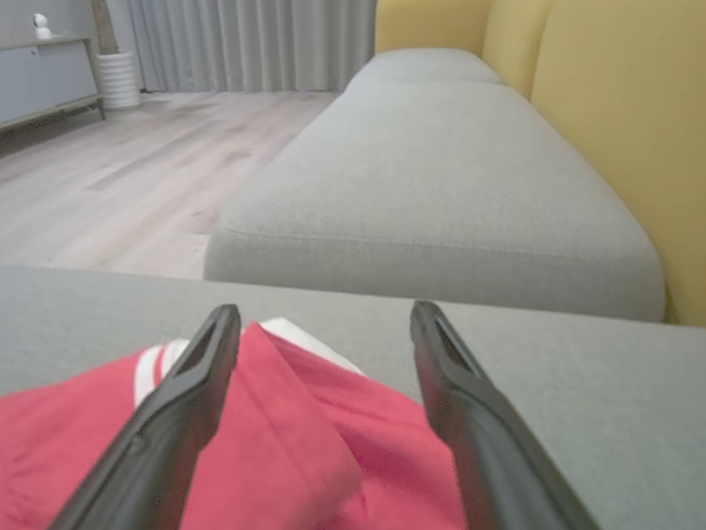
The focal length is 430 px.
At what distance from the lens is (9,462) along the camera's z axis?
0.159m

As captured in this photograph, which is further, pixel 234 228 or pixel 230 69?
pixel 230 69

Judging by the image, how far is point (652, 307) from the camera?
19.36 inches

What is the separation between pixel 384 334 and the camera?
288 mm

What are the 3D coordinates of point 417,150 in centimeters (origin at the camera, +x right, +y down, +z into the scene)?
(9.9, -17.8, 68.5)

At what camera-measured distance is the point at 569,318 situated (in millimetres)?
330

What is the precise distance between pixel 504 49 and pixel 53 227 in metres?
1.780

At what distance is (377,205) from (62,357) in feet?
1.254

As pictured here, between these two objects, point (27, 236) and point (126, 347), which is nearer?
point (126, 347)

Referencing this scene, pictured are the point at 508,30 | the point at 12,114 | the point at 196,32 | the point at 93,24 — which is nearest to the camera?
the point at 508,30

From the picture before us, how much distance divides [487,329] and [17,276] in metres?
0.404

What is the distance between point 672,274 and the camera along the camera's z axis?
51.4 centimetres

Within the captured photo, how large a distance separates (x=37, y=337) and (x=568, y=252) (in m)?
0.500

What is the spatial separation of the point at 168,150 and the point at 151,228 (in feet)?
3.065

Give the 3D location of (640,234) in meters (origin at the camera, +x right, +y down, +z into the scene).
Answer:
(0.335, -0.036, 0.523)

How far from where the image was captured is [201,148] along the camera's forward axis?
2109mm

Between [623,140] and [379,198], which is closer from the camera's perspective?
[379,198]

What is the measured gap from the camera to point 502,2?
6.505ft

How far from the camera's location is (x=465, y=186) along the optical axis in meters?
0.574

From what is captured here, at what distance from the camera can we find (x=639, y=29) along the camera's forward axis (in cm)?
69.0

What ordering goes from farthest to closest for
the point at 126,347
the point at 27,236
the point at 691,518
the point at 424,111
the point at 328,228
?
the point at 27,236, the point at 424,111, the point at 328,228, the point at 126,347, the point at 691,518

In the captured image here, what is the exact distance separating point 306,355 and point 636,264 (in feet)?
1.458

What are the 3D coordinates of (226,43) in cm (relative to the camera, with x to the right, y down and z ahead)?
(-103.3, -180.5, 346.2)
